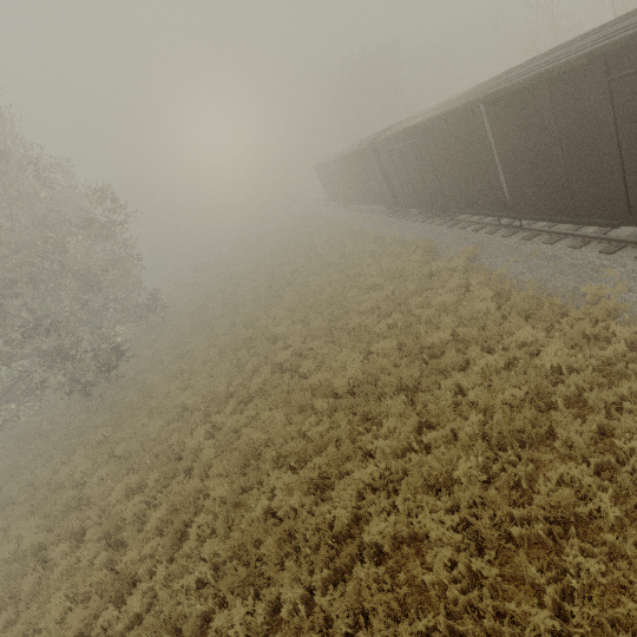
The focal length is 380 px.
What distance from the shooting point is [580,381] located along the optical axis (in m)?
6.92

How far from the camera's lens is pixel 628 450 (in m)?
5.37

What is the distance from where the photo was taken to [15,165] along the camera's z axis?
69.2 feet

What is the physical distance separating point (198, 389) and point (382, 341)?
8015mm

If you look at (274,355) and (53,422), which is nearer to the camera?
(274,355)

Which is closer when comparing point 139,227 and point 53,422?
point 53,422

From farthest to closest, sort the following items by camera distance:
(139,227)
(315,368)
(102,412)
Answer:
(139,227) → (102,412) → (315,368)

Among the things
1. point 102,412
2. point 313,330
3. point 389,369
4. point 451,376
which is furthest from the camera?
point 102,412

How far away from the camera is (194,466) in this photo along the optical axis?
10.9 m

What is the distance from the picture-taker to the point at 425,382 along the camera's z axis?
8.91 meters

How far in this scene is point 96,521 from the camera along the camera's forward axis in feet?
36.4

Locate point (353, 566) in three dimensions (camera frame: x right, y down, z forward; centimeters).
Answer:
(59, 411, 630)

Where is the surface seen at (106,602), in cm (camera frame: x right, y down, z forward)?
(-435, 585, 815)

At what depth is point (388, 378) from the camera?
955 centimetres

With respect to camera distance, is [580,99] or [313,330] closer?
[580,99]

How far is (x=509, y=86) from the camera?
8881 mm

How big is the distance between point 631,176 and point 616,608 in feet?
24.7

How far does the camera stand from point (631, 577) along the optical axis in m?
4.52

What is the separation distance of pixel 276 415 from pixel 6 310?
1231 cm

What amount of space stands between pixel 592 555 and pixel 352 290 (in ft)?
41.2

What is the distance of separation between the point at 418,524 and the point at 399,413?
9.23 feet

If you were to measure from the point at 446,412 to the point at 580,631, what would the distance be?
4002 mm

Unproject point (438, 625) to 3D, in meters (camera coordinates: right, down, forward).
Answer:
(1.54, 3.92, 4.81)
